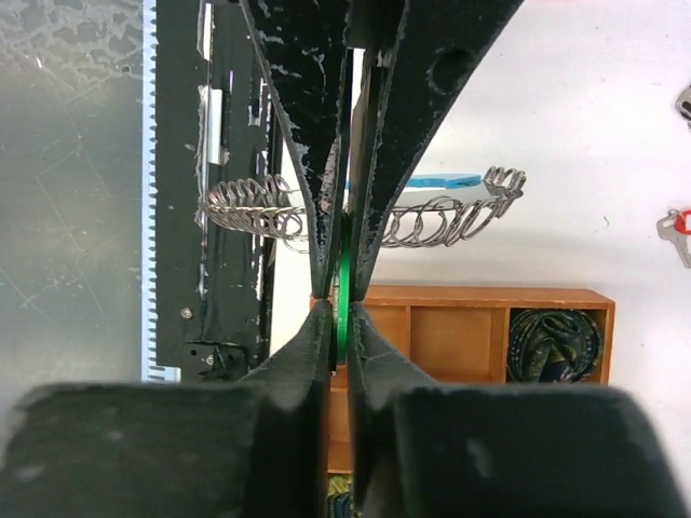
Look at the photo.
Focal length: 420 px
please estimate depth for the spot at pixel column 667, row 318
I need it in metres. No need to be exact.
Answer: 0.39 m
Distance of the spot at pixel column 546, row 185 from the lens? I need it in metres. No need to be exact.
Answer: 0.38 m
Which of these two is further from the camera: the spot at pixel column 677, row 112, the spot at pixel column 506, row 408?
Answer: the spot at pixel column 677, row 112
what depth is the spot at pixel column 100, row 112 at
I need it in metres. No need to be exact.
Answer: 0.41 m
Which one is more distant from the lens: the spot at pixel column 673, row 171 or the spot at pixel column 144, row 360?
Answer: the spot at pixel column 144, row 360
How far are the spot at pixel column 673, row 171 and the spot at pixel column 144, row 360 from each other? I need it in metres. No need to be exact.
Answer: 0.55 m
